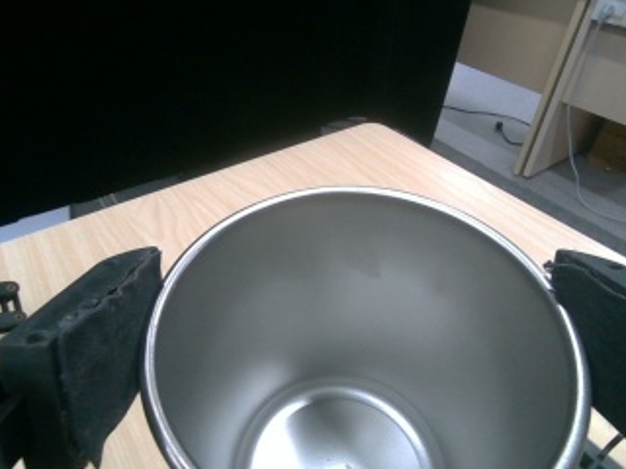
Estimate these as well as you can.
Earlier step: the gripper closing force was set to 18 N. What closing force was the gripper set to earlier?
18 N

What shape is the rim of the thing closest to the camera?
The rim is round.

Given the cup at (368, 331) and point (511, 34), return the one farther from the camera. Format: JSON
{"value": "point (511, 34)"}

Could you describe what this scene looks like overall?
A shiny metal container is seen from above, with dark gripper fingers on either side of it. Behind it is a light wood-grain tabletop with a large black area beyond. At the upper right there is a grey floor with cables and some pale furniture.

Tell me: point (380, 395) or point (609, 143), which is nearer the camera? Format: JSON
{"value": "point (380, 395)"}

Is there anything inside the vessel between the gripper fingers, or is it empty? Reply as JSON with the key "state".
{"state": "empty"}

